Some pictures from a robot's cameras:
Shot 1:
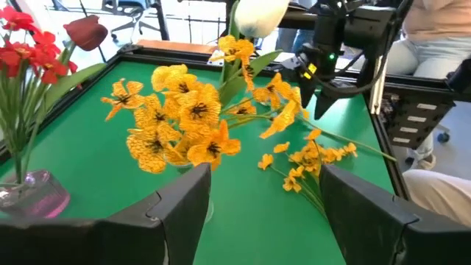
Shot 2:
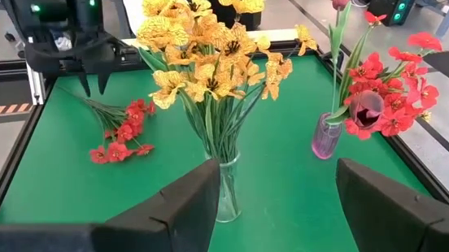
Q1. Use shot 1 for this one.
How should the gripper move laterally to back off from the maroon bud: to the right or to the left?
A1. right

